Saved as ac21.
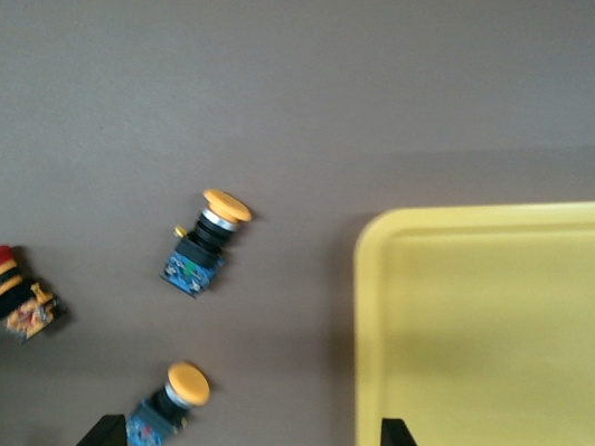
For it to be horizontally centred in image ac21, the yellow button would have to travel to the right.
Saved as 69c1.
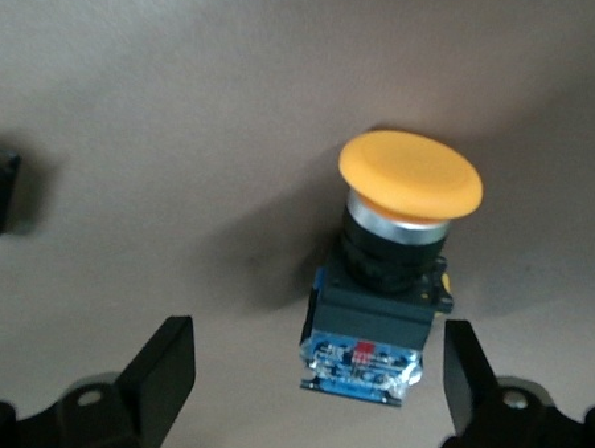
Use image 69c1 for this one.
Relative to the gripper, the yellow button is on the right.
